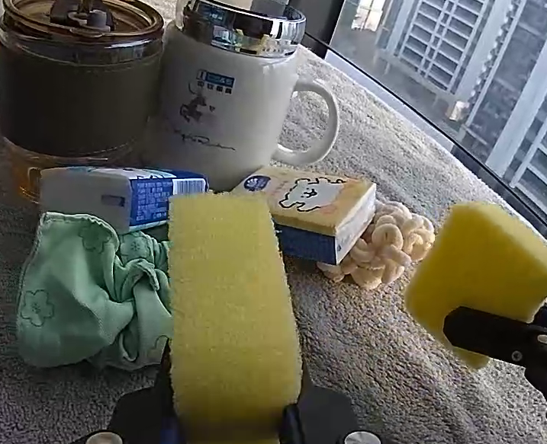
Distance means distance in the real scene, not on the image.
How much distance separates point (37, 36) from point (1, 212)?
0.104m

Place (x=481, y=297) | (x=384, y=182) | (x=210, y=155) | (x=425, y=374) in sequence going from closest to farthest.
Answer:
(x=481, y=297), (x=425, y=374), (x=210, y=155), (x=384, y=182)

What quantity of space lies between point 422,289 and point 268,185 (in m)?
0.106

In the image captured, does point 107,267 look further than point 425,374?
No

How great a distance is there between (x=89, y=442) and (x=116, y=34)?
0.176 metres

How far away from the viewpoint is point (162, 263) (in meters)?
0.199

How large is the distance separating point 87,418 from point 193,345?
106mm

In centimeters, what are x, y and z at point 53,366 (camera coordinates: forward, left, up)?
(17.3, 9.1, -6.0)

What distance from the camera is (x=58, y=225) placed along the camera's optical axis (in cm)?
17.0

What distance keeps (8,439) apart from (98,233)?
0.090 metres

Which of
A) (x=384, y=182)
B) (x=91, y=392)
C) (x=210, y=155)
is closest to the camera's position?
(x=91, y=392)

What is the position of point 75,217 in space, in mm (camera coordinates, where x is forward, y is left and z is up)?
(173, 78, 2)

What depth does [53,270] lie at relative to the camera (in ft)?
0.541

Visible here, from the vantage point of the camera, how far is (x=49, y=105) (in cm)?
19.8

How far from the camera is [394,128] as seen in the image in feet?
1.617

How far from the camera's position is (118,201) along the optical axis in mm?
187

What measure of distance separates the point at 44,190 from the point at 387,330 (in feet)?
0.627

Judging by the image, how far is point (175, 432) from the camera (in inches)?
3.34

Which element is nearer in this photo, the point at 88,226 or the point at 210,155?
the point at 88,226

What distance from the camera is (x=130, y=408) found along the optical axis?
88mm

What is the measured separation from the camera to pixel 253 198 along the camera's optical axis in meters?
0.119

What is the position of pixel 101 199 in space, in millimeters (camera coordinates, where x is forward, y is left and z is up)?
(188, 72, 10)
